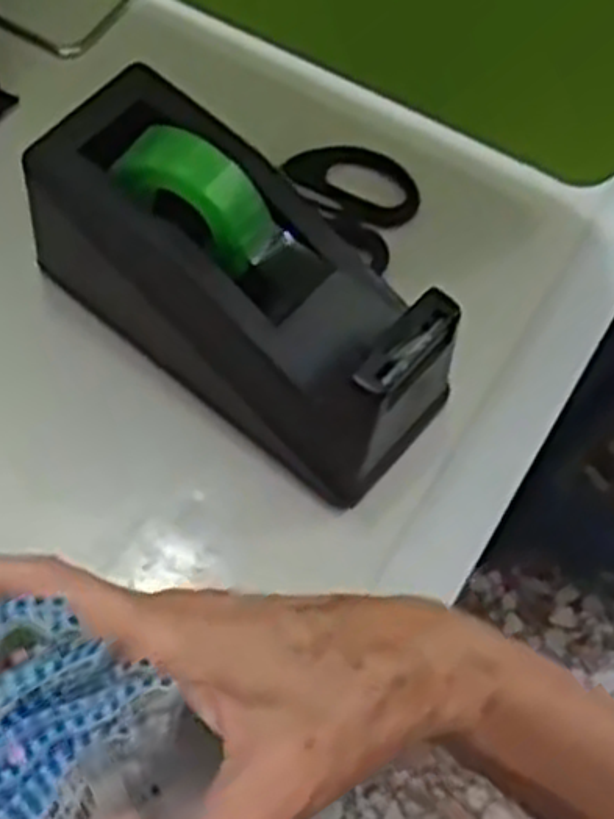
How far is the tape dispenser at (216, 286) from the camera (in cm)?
37.2
